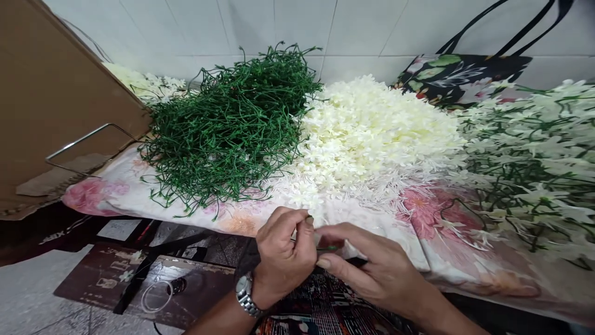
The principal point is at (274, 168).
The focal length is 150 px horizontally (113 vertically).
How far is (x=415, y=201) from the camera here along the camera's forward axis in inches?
9.86

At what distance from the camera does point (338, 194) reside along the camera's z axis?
26.4 cm

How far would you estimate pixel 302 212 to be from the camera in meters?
0.16

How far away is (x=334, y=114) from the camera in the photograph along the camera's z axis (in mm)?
312

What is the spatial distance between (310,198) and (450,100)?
0.50 m

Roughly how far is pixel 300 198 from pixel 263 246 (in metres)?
0.13

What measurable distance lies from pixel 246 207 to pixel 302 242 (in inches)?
5.22

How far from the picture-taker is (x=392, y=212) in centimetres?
24.3

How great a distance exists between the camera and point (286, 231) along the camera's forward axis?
0.15 meters

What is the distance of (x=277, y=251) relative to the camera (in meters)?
0.14

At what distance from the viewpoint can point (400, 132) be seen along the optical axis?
24.4 centimetres

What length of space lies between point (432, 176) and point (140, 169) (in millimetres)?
580

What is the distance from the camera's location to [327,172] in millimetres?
275

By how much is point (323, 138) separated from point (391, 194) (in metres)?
0.17

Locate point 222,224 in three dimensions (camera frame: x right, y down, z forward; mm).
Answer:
(-86, 124, 244)

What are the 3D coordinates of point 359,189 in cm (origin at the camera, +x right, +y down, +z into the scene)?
(15.0, 5.0, 26.0)

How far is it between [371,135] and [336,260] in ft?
0.81

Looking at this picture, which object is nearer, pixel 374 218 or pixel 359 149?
pixel 374 218

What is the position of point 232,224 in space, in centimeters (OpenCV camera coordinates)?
(-6.9, 12.2, 24.3)
